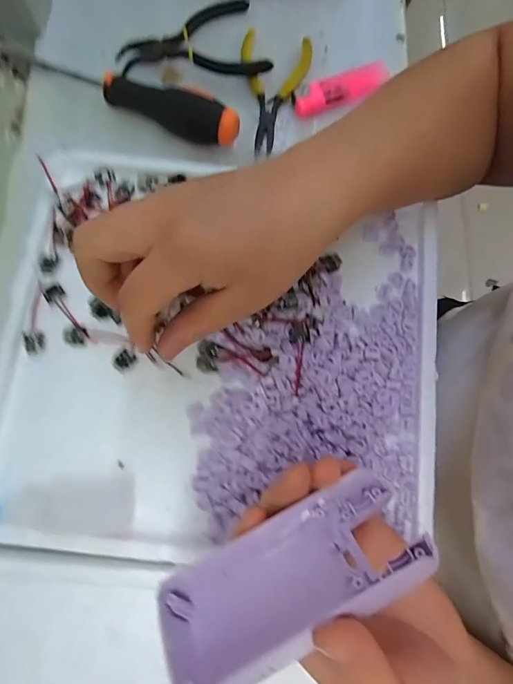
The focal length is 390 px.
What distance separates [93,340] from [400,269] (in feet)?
0.687

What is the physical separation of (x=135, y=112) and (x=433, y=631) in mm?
372

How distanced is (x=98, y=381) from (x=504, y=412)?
0.229 meters

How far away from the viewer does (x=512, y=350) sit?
0.656ft

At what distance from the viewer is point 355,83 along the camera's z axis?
0.305 m

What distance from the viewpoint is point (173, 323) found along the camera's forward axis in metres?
0.203

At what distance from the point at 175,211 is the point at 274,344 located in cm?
10.8

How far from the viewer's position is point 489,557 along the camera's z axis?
0.640 ft

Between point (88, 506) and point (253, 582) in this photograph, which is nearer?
point (253, 582)

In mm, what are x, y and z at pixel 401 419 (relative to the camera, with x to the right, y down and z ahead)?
(92, 49, 247)

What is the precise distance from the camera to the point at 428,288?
26.5 cm

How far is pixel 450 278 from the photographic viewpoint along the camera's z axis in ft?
3.645

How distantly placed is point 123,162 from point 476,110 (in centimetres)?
23.5

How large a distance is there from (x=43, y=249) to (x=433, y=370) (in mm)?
266

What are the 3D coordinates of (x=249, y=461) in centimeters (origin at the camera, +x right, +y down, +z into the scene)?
(-0.4, 7.0, 22.8)

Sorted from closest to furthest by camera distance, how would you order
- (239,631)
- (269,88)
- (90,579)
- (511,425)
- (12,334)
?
(239,631) → (511,425) → (90,579) → (12,334) → (269,88)

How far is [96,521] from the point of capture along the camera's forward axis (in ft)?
0.728

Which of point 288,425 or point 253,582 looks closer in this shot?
point 253,582

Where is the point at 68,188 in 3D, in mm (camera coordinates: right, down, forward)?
(-130, -106, 269)

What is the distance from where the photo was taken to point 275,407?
0.236 meters

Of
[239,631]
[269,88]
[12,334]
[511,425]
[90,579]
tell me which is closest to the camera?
[239,631]

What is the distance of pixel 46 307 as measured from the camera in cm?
25.3

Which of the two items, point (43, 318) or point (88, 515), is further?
point (43, 318)
